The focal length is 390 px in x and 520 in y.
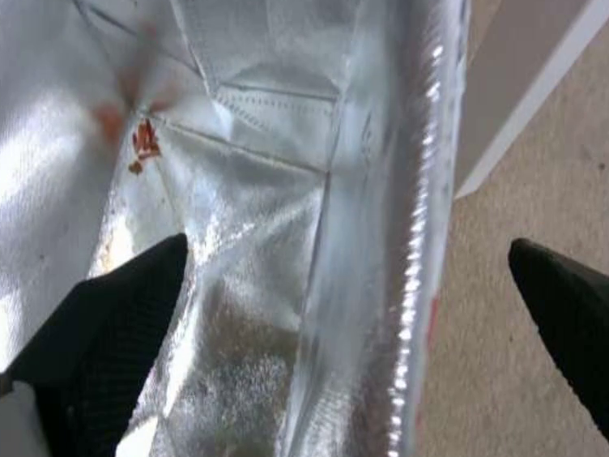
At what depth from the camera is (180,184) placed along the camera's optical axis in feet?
1.091

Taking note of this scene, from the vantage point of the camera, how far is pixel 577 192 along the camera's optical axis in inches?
13.30

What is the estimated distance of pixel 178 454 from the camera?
286 millimetres

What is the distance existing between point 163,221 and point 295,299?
0.118 m

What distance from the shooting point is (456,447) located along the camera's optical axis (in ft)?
0.955

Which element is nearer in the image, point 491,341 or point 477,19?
point 491,341

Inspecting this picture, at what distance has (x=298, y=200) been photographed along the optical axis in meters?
0.336

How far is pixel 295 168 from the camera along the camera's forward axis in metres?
0.342

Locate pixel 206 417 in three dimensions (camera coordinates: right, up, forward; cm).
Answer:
(-7.4, -10.6, 29.3)

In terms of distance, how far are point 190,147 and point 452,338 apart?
24.7cm

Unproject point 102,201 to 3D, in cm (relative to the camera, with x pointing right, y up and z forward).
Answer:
(-16.1, 1.6, 31.5)

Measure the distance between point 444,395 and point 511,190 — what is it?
14.7 cm

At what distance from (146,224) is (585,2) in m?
0.310

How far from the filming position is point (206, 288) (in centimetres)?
31.4

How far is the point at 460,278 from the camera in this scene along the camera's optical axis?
32.1cm

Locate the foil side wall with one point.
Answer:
[376,181]
